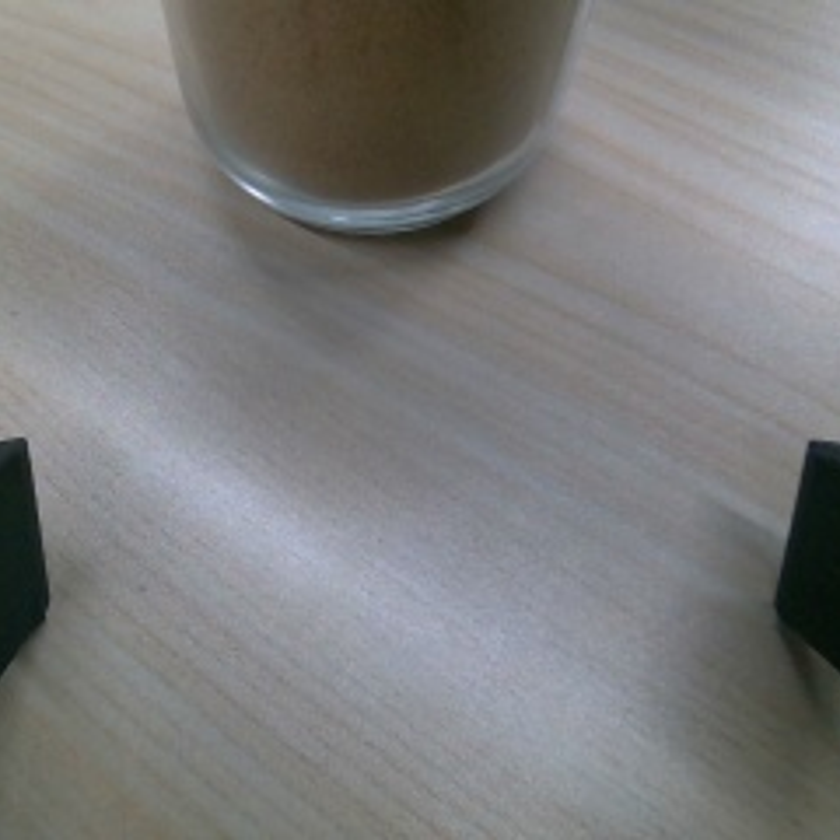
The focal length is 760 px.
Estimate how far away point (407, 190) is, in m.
0.095
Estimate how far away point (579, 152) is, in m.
0.116
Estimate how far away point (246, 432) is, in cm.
9.5
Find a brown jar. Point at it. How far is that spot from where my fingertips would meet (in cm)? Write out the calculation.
Where the fingertips would meet: at (401, 478), depth ≈ 11.2 cm
Brown jar: at (372, 106), depth ≈ 8.4 cm
Ahead = object depth - fingertip depth = 8.4 - 11.2 = -2.8 cm
Right of the fingertips ≈ -0.5 cm
Down from the fingertips ≈ -4.3 cm
Total distance = sqrt(ahead^2 + right^2 + down^2) = sqrt((-2.8)^2 + (-0.5)^2 + (-4.3)^2) = 5.2 cm
